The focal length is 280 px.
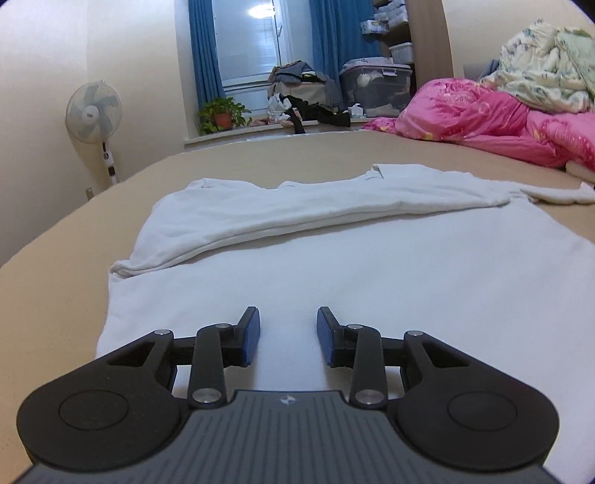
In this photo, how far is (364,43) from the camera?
2156mm

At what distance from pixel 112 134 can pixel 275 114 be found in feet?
4.05

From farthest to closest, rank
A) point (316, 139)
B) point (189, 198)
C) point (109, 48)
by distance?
point (109, 48) > point (316, 139) > point (189, 198)

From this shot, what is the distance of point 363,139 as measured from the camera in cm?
107.0

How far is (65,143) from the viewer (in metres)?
1.39

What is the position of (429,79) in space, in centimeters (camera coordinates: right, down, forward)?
(119.8, -138.0, 176.0)

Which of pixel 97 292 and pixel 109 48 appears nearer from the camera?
pixel 97 292

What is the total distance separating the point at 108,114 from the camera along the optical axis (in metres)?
1.47

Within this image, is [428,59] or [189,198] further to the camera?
[428,59]

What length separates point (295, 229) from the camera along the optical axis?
0.24 m

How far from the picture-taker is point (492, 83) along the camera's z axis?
845 millimetres

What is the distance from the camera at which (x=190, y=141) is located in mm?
1928

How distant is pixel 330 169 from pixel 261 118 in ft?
6.28

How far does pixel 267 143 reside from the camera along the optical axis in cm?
117.5

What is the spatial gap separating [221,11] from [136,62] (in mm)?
1173

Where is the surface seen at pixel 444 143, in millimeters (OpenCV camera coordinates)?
(678, -438, 977)

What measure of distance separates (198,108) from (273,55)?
36.30 inches
